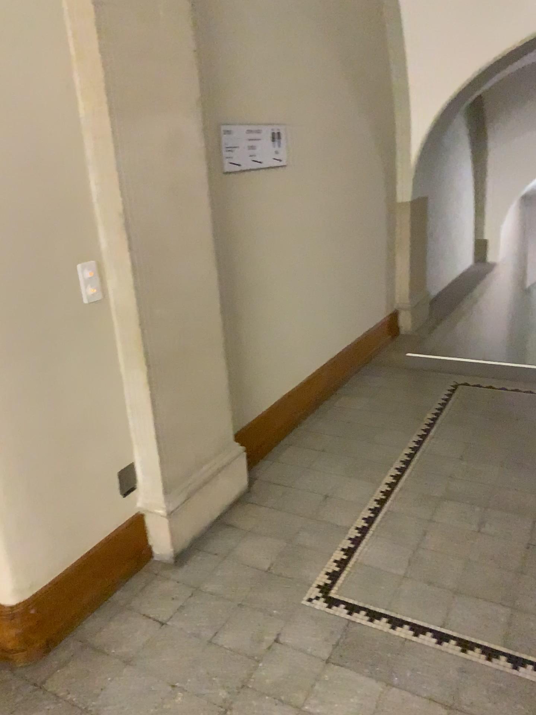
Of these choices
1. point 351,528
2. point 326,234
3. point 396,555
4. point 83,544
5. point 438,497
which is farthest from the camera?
point 326,234

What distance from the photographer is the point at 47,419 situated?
79.8 inches

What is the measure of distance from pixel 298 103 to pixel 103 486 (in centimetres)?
237

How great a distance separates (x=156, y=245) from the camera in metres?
2.25

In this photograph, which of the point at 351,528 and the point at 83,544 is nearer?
the point at 83,544

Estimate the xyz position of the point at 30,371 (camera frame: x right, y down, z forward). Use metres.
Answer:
(-0.78, 0.07, 1.95)

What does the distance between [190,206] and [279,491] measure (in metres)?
1.45

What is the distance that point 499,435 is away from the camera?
3334 mm

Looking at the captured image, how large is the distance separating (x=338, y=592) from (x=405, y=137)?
3.73 meters

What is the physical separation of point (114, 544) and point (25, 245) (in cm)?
122

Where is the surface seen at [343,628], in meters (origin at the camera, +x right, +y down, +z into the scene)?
(0.27, 0.97, 2.07)

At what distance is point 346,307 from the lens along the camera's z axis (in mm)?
4301

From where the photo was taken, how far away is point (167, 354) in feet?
7.81

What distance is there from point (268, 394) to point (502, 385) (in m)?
1.68

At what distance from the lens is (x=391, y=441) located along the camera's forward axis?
336 cm

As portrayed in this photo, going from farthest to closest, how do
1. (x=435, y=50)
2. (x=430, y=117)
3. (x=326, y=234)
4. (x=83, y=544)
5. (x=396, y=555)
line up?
(x=430, y=117)
(x=435, y=50)
(x=326, y=234)
(x=396, y=555)
(x=83, y=544)

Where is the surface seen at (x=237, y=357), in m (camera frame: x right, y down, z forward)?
(-0.15, 0.04, 3.11)

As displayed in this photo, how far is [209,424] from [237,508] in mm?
455

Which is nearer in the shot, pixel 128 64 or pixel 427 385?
pixel 128 64

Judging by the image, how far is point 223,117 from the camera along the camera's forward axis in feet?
9.09

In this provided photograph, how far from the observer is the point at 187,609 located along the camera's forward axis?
7.27ft

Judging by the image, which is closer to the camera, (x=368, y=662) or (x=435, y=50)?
(x=368, y=662)

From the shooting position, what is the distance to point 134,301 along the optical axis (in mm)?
2199
